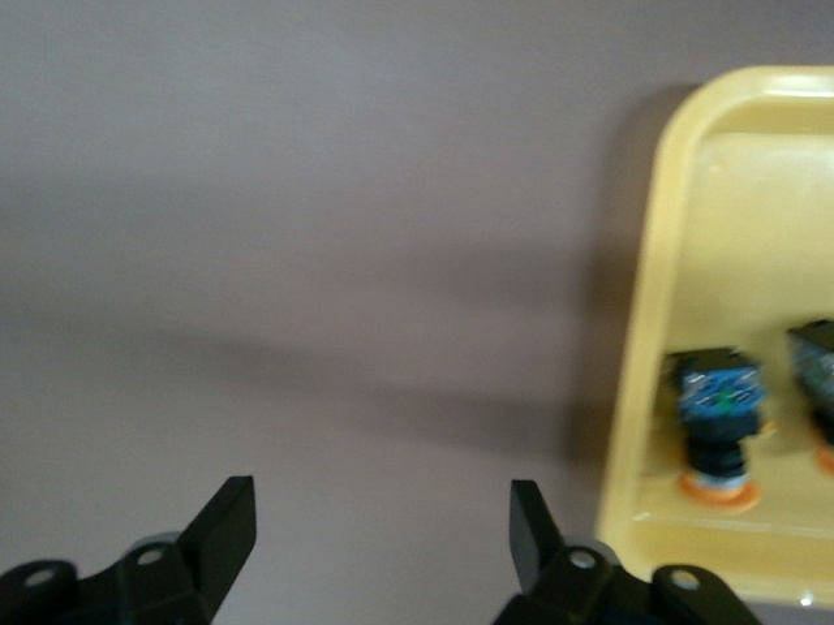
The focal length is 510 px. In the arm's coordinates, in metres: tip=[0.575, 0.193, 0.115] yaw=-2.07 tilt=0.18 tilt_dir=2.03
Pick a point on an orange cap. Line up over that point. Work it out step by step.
Orange cap: pixel (721, 494)
Spot straight below the gripper: (420, 367)
Gap right in the picture ≈ 0.158 m
Gap up in the picture ≈ -0.060 m
Picture right, in the arm's axes = (cos(yaw), sin(yaw)) = (cos(-2.07), sin(-2.07)) = (-0.479, -0.878)
Picture up, in the arm's axes = (-sin(yaw), cos(yaw)) = (0.878, -0.479)
Move = gap right × picture right + gap up × picture up = 0.158 × (-0.479, -0.878) + (-0.060) × (0.878, -0.479) = (-0.128, -0.110) m
New position = tip + move = (0.575, 0.193) + (-0.128, -0.110) = (0.447, 0.083) m
Length of the move = √((-0.128)² + (-0.110)²) = 0.169 m
Lined up already (within 0.02 m)? 0.169 ≥ 0.02, so no
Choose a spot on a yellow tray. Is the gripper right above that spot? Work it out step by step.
Yellow tray: pixel (731, 168)
Spot straight below the gripper: (420, 367)
Gap right in the picture ≈ 0.147 m
Gap up in the picture ≈ 0.104 m
Picture right, in the arm's axes = (cos(yaw), sin(yaw)) = (cos(-2.07), sin(-2.07)) = (-0.479, -0.878)
Picture up, in the arm's axes = (-sin(yaw), cos(yaw)) = (0.878, -0.479)
Move = gap right × picture right + gap up × picture up = 0.147 × (-0.479, -0.878) + 0.104 × (0.878, -0.479) = (0.021, -0.179) m
New position = tip + move = (0.575, 0.193) + (0.021, -0.179) = (0.596, 0.014) m
Length of the move = √(0.021² + (-0.179)²) = 0.180 m
Lined up (within 0.02 m)? 0.180 ≥ 0.02, so no
